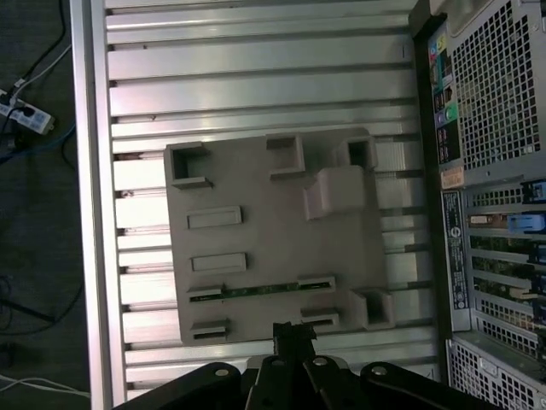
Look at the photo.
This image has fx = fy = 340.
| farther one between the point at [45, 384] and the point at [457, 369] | point at [45, 384] |
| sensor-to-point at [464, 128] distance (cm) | 29.7 |
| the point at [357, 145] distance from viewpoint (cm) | 32.5 |
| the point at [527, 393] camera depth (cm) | 24.3 |
